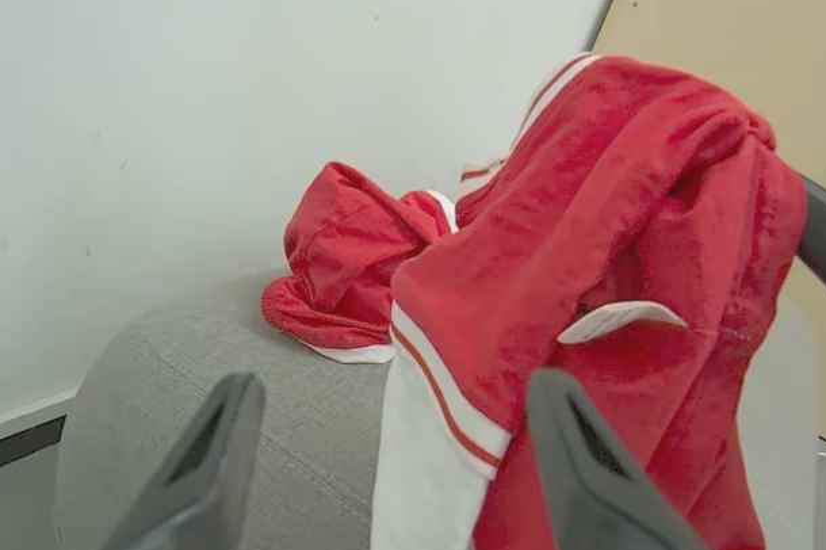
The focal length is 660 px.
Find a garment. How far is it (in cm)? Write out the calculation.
Pixel: (358, 230)
Opposite edges: (311, 347), (387, 194)
Size in pixels = √((387 - 311)² + (347 - 194)²) = 171 px
True size ≈ 12.8 cm
Distance = focal length · true size / size in pixels = 660 · 12.8 / 171 = 49.4 cm
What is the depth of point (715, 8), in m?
1.469
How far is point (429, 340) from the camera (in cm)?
24.1
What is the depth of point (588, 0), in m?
1.514
